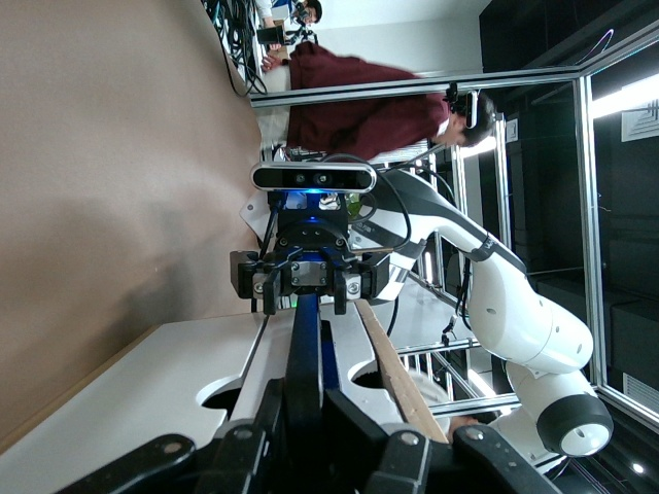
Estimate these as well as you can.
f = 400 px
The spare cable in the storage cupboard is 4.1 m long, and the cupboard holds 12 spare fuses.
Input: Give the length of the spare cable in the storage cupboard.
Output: 4.1 m
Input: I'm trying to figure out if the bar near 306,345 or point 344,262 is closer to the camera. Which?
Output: the bar near 306,345
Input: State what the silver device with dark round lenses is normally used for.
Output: It is normally used to capture images of what is in front of it.
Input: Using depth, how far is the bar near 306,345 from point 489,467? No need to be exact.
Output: ~0.09 m
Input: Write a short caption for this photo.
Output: White robot arm in a metal-framed workspace
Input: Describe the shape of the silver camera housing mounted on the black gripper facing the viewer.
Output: A wide, rounded bar
